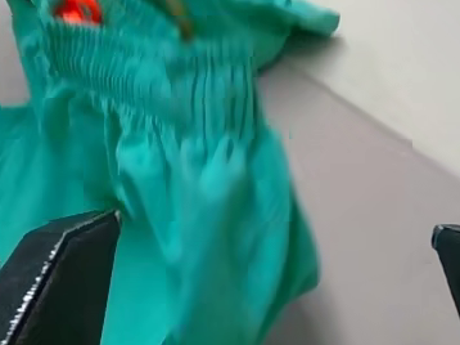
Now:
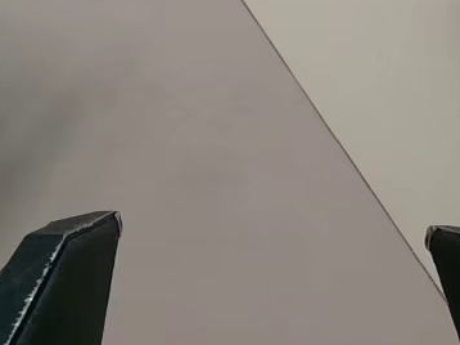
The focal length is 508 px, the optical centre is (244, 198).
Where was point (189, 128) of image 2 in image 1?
hidden
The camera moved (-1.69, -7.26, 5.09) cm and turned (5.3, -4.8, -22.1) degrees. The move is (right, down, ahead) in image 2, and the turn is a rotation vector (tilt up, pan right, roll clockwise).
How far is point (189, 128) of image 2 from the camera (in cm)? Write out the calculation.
Same point in image 1: hidden, so can't triangulate
Depth by eye ~ 37.2 cm
